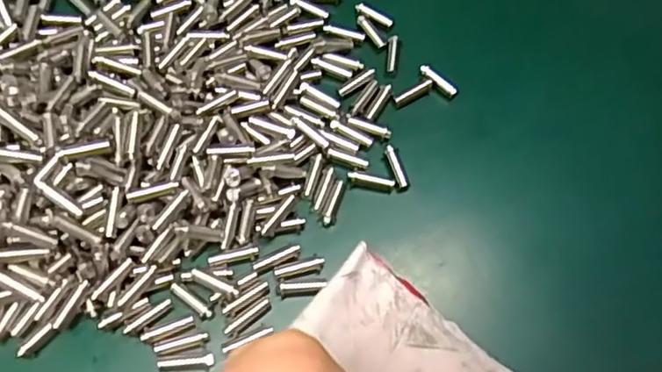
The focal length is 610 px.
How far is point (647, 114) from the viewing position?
0.405 meters

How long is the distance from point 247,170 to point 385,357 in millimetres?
97

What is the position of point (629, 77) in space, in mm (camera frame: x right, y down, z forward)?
(195, -71, 400)

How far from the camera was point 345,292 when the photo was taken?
246mm

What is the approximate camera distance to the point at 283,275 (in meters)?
0.251

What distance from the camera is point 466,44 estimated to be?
47.9cm

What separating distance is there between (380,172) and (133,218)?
109 mm

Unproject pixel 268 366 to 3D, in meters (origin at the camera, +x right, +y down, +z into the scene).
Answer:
(-0.015, 0.043, 0.146)

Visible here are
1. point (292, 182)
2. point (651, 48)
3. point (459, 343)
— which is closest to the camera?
point (459, 343)

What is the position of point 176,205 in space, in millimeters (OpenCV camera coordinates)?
(-63, 8, 249)

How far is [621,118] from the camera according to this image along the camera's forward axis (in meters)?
0.426

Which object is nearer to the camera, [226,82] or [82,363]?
[82,363]

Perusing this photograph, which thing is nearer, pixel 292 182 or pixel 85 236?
pixel 85 236

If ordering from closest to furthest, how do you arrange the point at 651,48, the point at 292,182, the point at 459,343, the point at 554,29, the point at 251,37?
the point at 459,343, the point at 292,182, the point at 251,37, the point at 651,48, the point at 554,29

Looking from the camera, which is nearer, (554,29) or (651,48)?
(651,48)

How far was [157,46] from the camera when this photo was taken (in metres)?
0.289

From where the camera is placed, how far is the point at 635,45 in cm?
37.7

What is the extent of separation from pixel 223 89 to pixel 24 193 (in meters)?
0.093

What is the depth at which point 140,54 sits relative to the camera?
0.934 feet

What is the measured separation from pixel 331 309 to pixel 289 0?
0.160m

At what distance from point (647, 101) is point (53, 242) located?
1.190ft

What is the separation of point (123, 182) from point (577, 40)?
0.309 m

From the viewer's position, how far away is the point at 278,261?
253 millimetres
